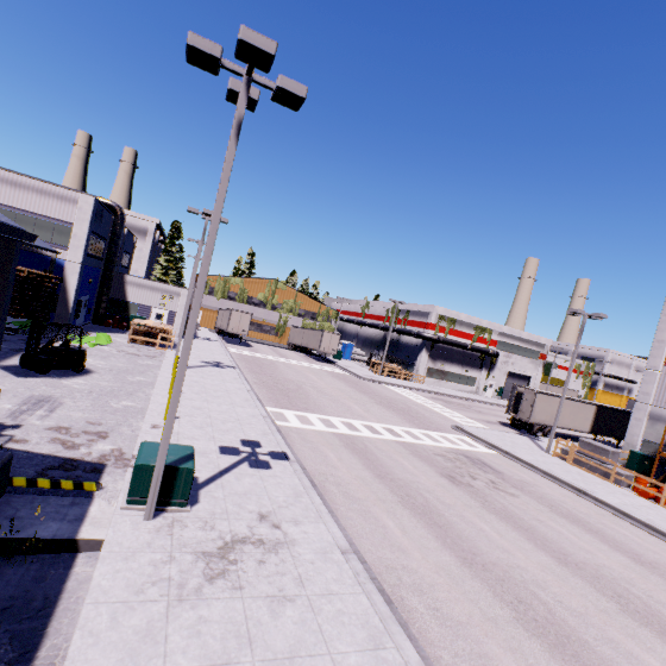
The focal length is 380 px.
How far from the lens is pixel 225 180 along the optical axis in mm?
7994

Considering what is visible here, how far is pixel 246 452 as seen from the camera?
13.3 meters

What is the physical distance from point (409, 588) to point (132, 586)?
5.81 metres

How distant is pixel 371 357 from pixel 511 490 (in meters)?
43.2

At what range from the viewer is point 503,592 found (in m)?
9.27

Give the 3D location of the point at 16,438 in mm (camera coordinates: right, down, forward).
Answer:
(-8993, 3007, 10558)

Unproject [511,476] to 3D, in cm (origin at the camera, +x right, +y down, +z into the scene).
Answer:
(916, 739, 1951)

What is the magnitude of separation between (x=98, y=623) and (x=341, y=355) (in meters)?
52.2

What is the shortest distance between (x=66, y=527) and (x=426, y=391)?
42.0 m

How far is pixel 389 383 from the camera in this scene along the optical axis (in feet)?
145

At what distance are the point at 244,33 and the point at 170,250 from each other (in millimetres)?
52715

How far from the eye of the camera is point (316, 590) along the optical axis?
24.1 feet

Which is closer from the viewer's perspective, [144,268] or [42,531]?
[42,531]

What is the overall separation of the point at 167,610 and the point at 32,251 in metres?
29.7

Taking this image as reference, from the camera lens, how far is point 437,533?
11.4 meters

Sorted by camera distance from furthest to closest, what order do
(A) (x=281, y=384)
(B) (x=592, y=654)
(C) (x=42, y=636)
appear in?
(A) (x=281, y=384) > (B) (x=592, y=654) > (C) (x=42, y=636)

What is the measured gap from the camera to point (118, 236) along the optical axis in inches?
1359

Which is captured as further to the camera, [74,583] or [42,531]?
[42,531]

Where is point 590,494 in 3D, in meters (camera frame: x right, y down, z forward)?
(12.72, 8.01, 18.87)

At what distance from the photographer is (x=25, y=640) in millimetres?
5506

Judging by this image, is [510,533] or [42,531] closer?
[42,531]

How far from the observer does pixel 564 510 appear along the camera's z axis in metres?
16.3

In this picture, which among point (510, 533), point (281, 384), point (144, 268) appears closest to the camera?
point (510, 533)
